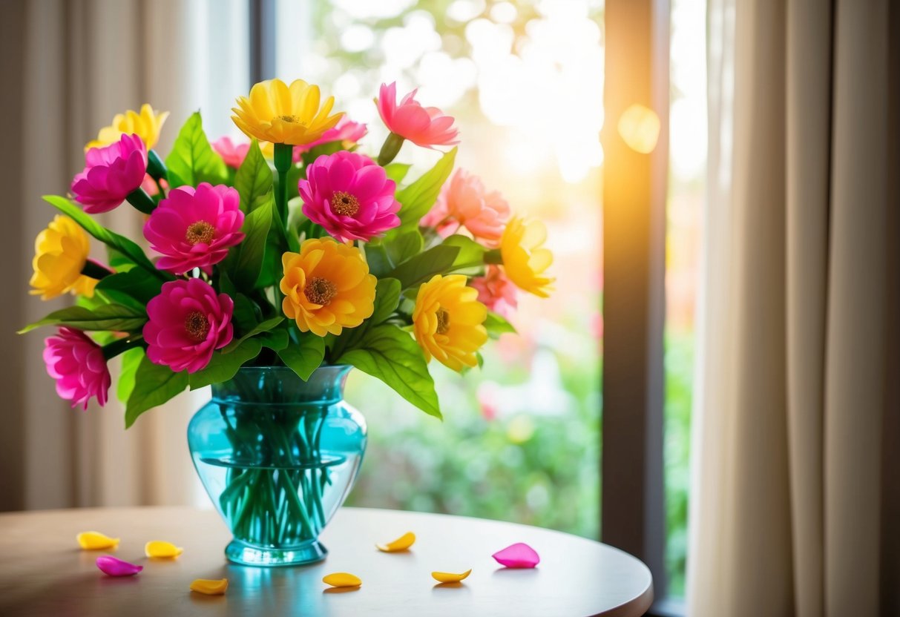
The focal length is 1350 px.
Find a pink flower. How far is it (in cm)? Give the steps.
Position in the image: (195, 227)
Edges: (156, 251), (240, 198)
Apparent size = √((240 − 156)² + (251 − 198)²) = 99 px
Real size ≈ 7.9 cm
Distance from the camera = focal length × real size ÷ apparent size = 1350 × 7.9 ÷ 99 = 107.7 cm
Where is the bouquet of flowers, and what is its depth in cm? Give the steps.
Position in the image: (278, 252)
Edges: (37, 270), (544, 233)
Apparent size = √((544 − 37)² + (270 − 233)²) = 508 px
Real size ≈ 43.0 cm
Distance from the camera = focal length × real size ÷ apparent size = 1350 × 43.0 ÷ 508 = 114.3 cm
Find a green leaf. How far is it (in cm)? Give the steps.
Position in the image: (94, 318)
Edges: (19, 330), (146, 317)
Apparent size = √((146 − 19)² + (330 − 317)²) = 128 px
Real size ≈ 10.9 cm
Distance from the camera = focal length × real size ÷ apparent size = 1350 × 10.9 ÷ 128 = 115.0 cm
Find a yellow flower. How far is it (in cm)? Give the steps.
Position in the image: (284, 113)
Edges: (231, 110), (342, 114)
Apparent size = √((342 − 231)² + (114 − 110)²) = 111 px
Real size ≈ 9.2 cm
Distance from the camera = focal length × real size ÷ apparent size = 1350 × 9.2 ÷ 111 = 111.9 cm
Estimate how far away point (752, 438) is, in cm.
136.0
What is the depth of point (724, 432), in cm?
139.7
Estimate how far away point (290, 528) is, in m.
1.19
